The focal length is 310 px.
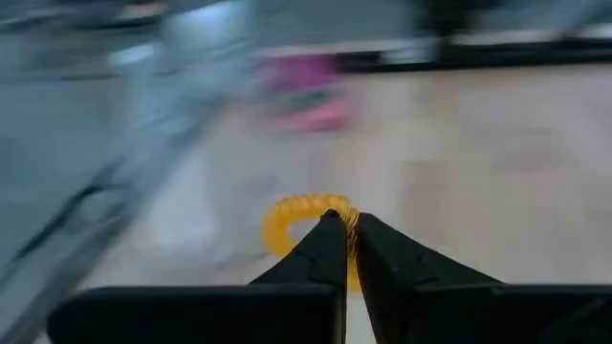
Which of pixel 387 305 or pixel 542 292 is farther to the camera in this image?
pixel 387 305

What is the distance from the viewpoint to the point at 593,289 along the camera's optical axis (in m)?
0.031

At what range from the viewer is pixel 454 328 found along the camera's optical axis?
0.118 feet

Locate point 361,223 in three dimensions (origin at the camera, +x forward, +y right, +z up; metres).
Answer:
(0.094, 0.016, -0.014)

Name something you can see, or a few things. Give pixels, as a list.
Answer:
- yellow elastic ring [297, 215]

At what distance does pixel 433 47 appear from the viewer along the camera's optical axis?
0.573m

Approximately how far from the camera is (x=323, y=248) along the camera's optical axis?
7.6 centimetres

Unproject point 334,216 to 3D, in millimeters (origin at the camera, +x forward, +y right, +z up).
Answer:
(100, 8, -13)

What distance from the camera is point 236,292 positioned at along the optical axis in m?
0.036

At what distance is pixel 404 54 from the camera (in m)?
0.593

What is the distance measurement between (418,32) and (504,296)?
63.5 cm

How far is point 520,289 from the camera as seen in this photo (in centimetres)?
3.2

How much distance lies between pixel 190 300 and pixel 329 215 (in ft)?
0.226

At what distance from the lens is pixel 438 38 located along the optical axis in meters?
0.564

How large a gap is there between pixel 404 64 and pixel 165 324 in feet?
2.109
